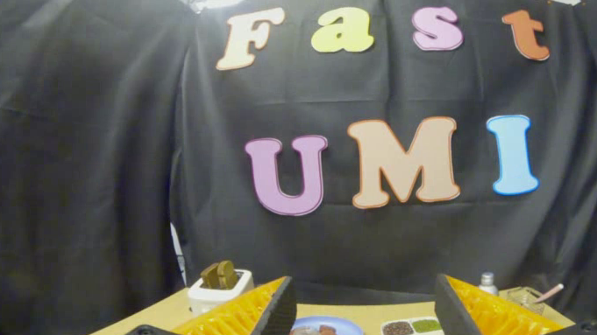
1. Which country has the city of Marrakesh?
Marrakesh is in Morocco.
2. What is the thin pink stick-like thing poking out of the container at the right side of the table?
It looks like a straw or a handle.
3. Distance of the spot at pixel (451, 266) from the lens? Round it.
77 cm
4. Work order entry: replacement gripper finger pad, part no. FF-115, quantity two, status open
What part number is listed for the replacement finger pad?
The part number listed is FF-115.
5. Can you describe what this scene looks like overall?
A table with several kitchen-type items stands in front of a dark curtain. Large colorful letters are fixed to the curtain, and two gripper fingers with orange-yellow parts reach in from the bottom of the view.
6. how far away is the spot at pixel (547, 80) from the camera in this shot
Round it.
67 cm
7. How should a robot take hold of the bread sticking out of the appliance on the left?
Pinch a slice gently near its top edge and lift it straight up so it doesn't crumble.
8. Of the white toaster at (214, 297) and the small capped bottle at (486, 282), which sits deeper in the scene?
The white toaster
